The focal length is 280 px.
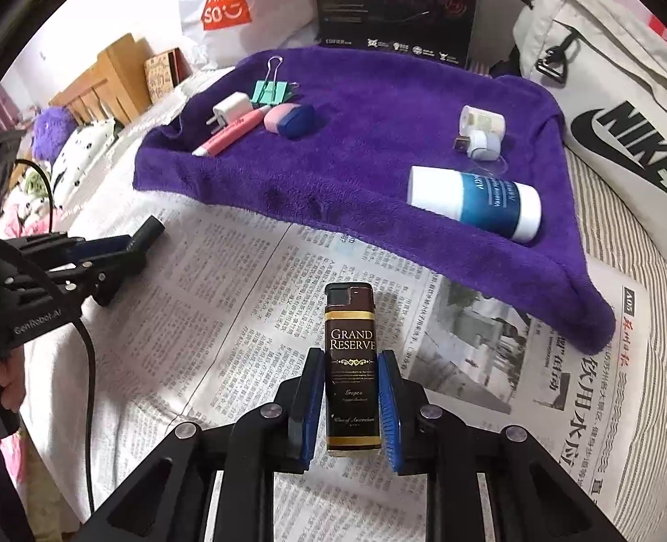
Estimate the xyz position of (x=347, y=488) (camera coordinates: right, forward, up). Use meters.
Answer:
(0.005, 0.102, -0.100)

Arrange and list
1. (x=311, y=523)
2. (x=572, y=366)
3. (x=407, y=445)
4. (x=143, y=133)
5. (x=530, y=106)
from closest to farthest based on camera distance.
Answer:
1. (x=407, y=445)
2. (x=311, y=523)
3. (x=572, y=366)
4. (x=530, y=106)
5. (x=143, y=133)

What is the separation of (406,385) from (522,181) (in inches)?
7.17

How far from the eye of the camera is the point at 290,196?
15.4 cm

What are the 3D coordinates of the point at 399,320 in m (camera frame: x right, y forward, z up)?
(0.035, 0.143, -0.026)

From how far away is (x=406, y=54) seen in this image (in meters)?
0.289

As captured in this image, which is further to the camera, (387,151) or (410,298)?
(387,151)

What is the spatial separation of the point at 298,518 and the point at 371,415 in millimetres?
68

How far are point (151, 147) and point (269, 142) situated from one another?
0.111 meters

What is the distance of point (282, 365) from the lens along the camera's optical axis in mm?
138

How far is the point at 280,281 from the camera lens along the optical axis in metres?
0.161

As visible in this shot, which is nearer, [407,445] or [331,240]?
[407,445]

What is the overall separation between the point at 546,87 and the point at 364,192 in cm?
24.0

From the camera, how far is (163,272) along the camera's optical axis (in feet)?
0.573

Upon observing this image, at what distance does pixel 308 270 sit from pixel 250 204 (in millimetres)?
62

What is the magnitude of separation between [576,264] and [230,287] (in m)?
0.193

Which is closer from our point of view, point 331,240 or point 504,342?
point 504,342

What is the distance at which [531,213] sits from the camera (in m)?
0.123

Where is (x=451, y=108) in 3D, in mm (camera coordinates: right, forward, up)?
(108, 217, 156)

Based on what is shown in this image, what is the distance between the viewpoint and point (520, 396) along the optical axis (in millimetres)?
114

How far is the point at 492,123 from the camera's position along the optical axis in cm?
17.2

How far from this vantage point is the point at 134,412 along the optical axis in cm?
12.3

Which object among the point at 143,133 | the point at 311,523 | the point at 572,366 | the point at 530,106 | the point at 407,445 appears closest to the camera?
the point at 407,445
